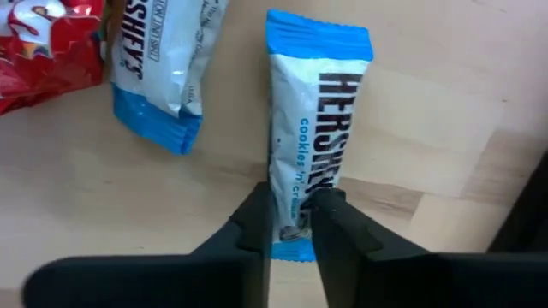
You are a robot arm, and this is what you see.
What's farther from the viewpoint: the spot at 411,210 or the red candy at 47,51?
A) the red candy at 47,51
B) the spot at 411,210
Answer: B
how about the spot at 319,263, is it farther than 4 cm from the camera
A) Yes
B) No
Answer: A
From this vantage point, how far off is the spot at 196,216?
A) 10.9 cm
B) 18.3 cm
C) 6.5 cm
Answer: A
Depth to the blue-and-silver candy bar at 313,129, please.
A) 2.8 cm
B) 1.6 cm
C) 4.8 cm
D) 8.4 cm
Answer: D
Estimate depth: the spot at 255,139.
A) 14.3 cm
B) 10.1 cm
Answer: B
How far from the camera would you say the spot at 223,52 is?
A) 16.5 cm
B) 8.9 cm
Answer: B
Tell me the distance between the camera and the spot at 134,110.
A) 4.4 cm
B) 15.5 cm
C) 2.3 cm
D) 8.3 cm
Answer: D
